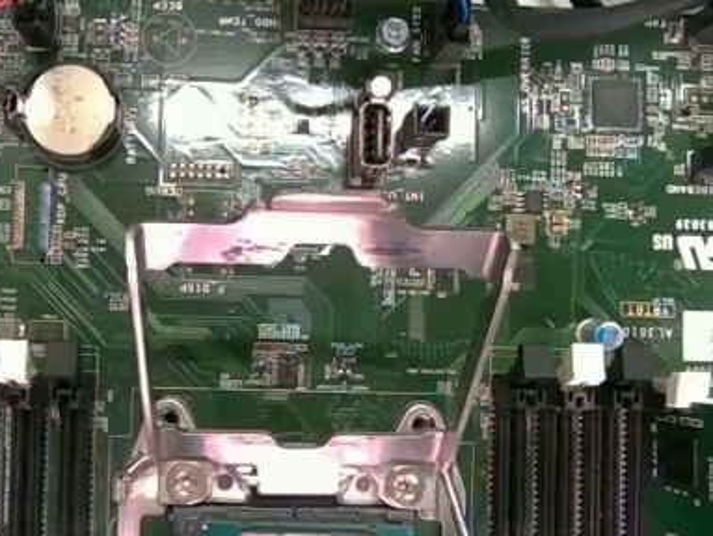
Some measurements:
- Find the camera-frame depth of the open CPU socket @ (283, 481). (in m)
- The open CPU socket @ (283, 481) sits about 0.152m away.
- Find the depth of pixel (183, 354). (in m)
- Pixel (183, 354) sits about 0.158m away.
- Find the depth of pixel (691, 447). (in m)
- Pixel (691, 447) sits about 0.152m away.
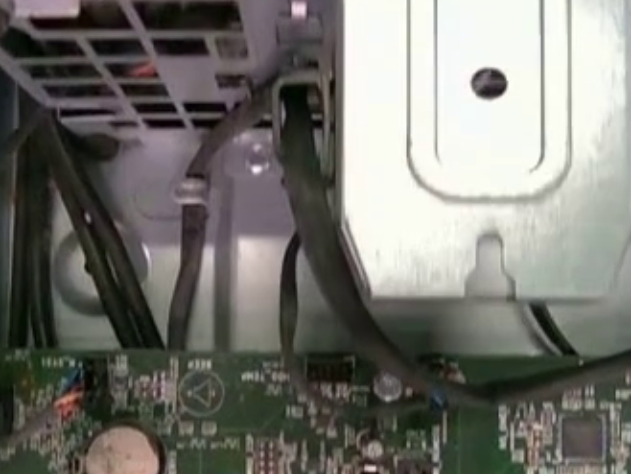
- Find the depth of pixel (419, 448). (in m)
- Pixel (419, 448) sits about 0.203m away.
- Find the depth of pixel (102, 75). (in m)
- Pixel (102, 75) sits about 0.179m away.
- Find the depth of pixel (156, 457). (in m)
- Pixel (156, 457) sits about 0.195m away.
